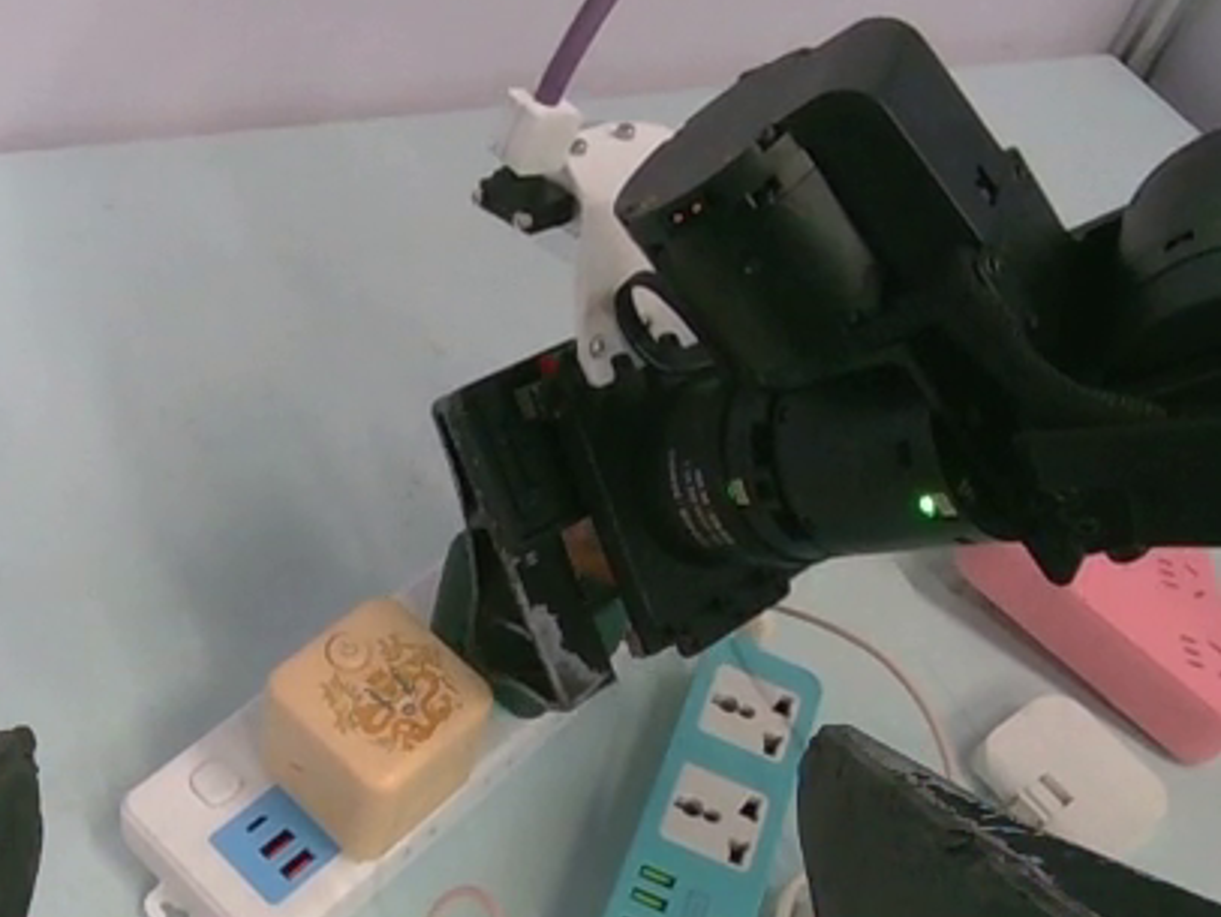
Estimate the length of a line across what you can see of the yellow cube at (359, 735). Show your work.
Actual size ~ 7.0 cm
Endpoints: (295, 797), (449, 649)
Size in the image = sqrt((449 - 295)**2 + (797 - 649)**2) = 214 px
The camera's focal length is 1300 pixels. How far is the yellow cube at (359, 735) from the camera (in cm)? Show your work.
Distance = focal length * actual size / size in the image = 1300 * 7.0 / 214 = 42.5 cm
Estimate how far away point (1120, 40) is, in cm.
91.6
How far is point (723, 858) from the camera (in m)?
0.453
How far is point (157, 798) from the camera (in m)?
0.442
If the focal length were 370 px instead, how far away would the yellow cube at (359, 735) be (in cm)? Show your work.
Distance = focal length * actual size / size in the image = 370 * 7.0 / 214 = 12.1 cm
